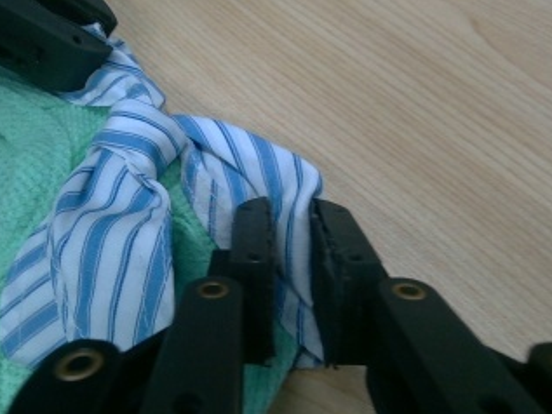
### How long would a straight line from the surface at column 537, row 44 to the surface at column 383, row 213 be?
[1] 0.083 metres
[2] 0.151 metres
[1] 0.083 metres

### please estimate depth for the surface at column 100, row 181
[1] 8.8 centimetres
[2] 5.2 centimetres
[1] 8.8 centimetres

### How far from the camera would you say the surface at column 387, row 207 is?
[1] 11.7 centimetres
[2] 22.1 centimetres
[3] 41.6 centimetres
[1] 11.7 centimetres

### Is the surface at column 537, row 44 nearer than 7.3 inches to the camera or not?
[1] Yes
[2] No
[1] Yes

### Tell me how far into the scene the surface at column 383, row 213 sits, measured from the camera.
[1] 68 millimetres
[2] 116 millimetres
[2] 116 millimetres

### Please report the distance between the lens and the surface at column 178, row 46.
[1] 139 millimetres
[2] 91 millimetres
[1] 139 millimetres

